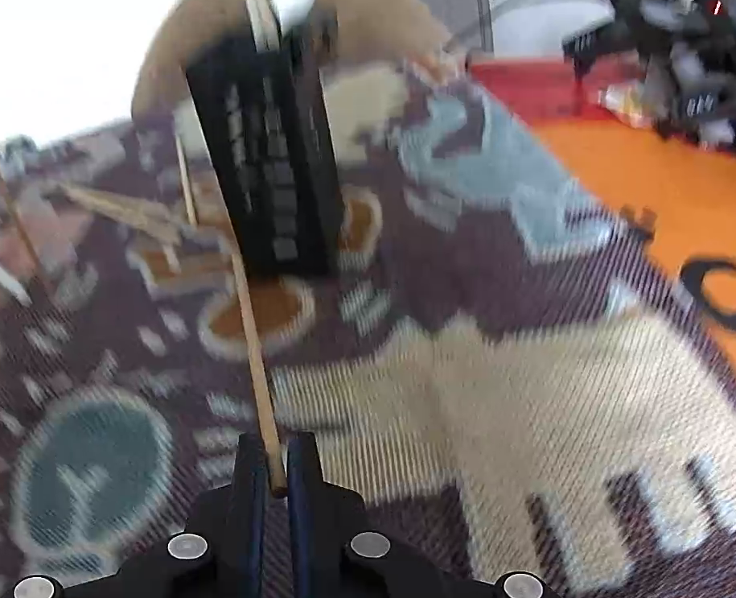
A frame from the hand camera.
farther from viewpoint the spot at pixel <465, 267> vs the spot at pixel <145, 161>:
the spot at pixel <145, 161>
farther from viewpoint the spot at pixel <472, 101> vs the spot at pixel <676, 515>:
the spot at pixel <472, 101>
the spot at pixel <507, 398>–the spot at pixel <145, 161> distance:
0.393m
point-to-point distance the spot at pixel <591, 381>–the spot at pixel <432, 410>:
0.066m
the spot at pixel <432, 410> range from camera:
0.182m
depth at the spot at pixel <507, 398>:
0.182m
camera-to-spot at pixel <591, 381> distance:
0.181m
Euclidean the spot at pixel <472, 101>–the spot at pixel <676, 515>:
0.375m
